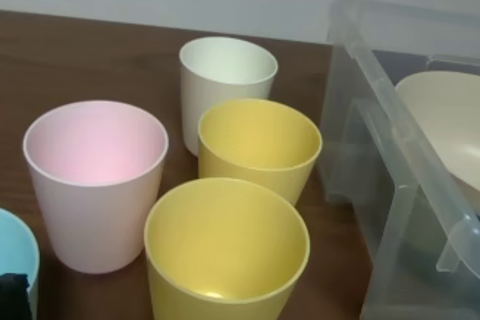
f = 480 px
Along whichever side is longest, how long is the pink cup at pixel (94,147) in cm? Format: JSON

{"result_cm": 9.8}

